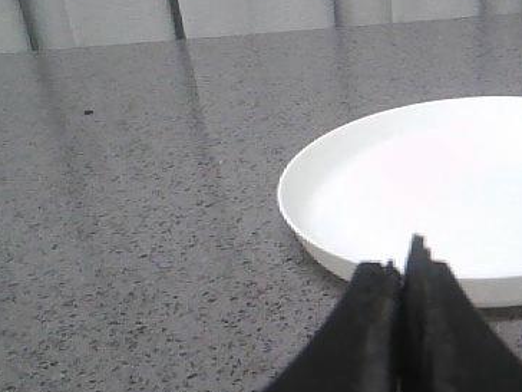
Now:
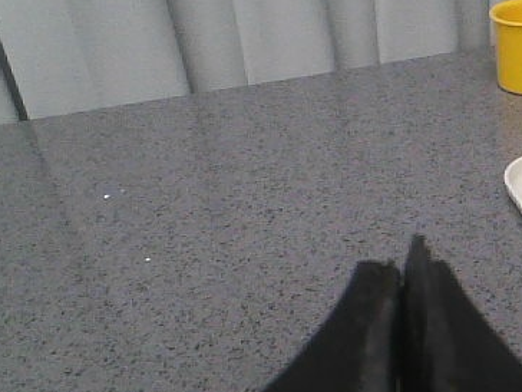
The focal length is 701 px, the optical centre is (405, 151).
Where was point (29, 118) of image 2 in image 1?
[187, 37]
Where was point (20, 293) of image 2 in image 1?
[164, 147]
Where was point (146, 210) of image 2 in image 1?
[287, 99]
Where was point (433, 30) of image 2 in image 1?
out of view
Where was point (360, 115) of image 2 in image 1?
[506, 45]
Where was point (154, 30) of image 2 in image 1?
out of view
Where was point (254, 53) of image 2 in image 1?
out of view
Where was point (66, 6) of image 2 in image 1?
out of view
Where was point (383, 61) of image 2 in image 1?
out of view
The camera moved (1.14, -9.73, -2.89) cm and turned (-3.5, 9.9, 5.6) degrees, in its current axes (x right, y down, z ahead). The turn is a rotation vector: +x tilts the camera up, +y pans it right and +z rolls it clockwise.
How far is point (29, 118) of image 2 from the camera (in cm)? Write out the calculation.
Match in image 1: (187, 37)
Lens distortion: small
Corrected for the turn = (187, 37) rotated by (3.5, -9.9, -5.6) degrees = (28, 12)
Disparity in y = 12 - 118 = -106 px
Pixels from centre = 12 - 151 = -139 px
Depth = (focal length * move down - pixels from centre * move ahead) / disparity = (701 * (-9.73) - (-139) * (-2.89)) / (-106) = (-6820.73 - 401.71) / (-106) = -7222.44 / (-106) = 68.1 cm
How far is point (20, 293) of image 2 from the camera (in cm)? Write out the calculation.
Match in image 1: (164, 147)
Lens distortion: small
Corrected for the turn = (164, 147) rotated by (3.5, -9.9, -5.6) degrees = (17, 134)
Disparity in y = 134 - 293 = -159 px
Pixels from centre = 134 - 151 = -17 px
Depth = (focal length * move down - pixels from centre * move ahead) / disparity = (701 * (-9.73) - (-17) * (-2.89)) / (-159) = (-6820.73 - 49.13) / (-159) = -6869.86 / (-159) = 43.2 cm
